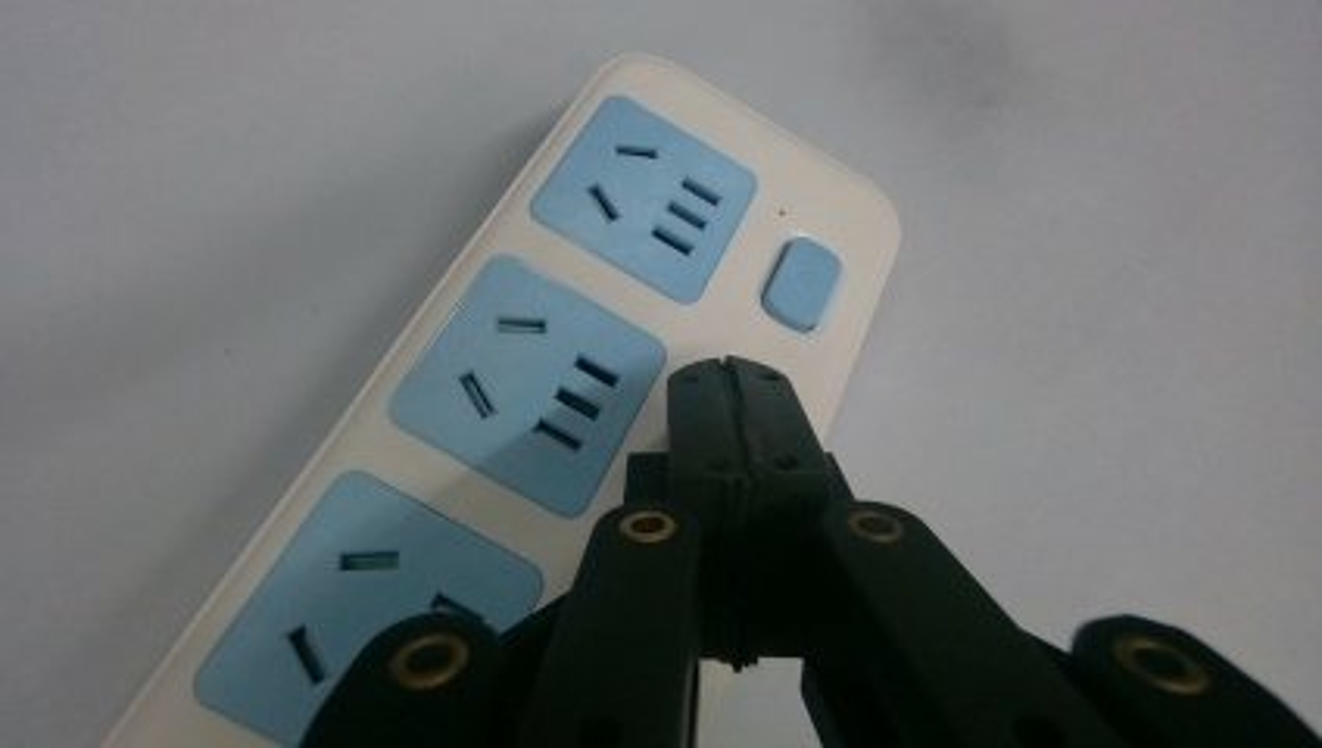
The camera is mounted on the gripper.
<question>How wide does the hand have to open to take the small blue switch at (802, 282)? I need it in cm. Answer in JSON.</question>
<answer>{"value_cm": 1.2}</answer>
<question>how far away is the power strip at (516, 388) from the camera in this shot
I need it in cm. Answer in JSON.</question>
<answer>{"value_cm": 10.8}</answer>
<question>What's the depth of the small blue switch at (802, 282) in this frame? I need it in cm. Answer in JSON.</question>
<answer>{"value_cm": 12.6}</answer>
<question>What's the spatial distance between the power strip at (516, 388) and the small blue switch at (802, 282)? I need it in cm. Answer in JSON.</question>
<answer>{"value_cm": 5.6}</answer>
